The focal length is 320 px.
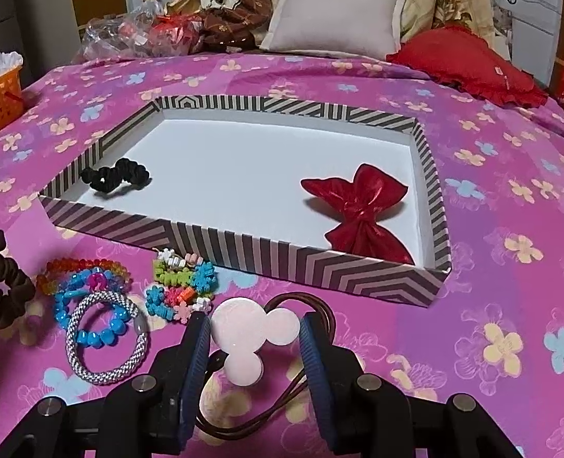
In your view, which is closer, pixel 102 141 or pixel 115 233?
pixel 115 233

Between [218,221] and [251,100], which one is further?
[251,100]

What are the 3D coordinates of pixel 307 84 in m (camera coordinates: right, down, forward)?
(0.048, -0.247, 0.511)

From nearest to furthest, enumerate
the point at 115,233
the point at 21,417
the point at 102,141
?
the point at 21,417
the point at 115,233
the point at 102,141

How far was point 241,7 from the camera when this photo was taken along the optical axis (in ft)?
2.78

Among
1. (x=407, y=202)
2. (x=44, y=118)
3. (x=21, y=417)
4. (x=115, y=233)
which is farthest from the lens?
(x=44, y=118)

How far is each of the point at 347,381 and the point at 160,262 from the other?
16.5cm

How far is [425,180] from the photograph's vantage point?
0.866 ft

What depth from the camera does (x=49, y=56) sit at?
48.85 inches

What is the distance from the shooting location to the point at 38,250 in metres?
0.23

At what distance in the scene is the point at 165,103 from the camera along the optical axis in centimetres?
38.9

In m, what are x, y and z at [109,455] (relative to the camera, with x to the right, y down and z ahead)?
(-0.034, 0.047, 0.047)

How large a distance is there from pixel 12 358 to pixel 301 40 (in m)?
0.96

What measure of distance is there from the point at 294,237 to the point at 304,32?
2.702 ft

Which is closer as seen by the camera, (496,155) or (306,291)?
(306,291)

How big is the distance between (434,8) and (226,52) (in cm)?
69.1

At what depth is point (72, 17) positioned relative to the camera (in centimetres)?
108.4

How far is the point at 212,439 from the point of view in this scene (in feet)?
0.44

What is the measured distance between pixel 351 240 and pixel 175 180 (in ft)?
0.58

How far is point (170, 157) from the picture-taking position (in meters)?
0.33

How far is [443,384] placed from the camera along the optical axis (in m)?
0.15

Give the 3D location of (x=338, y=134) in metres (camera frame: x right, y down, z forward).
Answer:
(0.068, -0.110, 0.361)

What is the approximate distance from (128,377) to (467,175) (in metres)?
0.37
